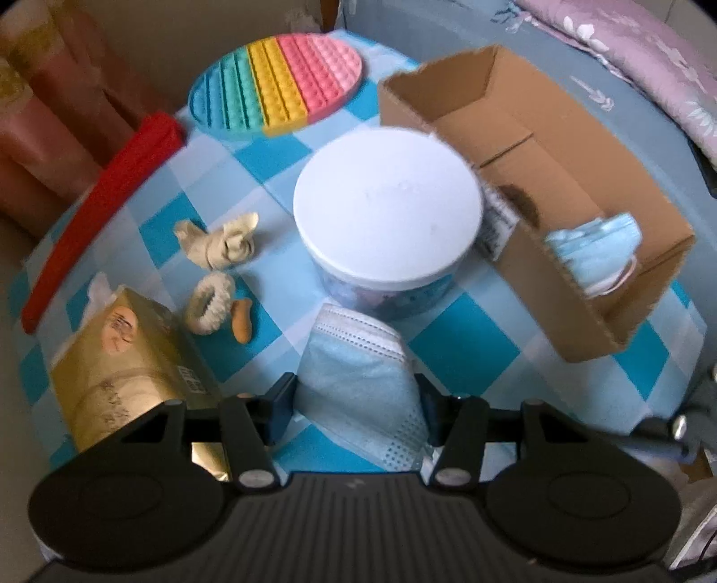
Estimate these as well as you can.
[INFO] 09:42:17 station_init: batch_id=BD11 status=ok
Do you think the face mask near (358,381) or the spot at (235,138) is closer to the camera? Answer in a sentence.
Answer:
That's the face mask near (358,381).
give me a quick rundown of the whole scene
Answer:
A table with a blue and white checkered covering holds a white-lidded tub, an open cardboard box, a gold package and some small items. One light blue face mask is in front of the tub and another is in the box. Pink fabric hangs at the top left, and floral fabric shows at the top right.
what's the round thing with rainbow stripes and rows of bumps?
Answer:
It's a pop-it fidget toy.
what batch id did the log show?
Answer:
The batch id is BD11.
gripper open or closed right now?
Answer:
Open, fingers apart
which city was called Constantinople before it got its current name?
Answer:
Istanbul was formerly called Constantinople.
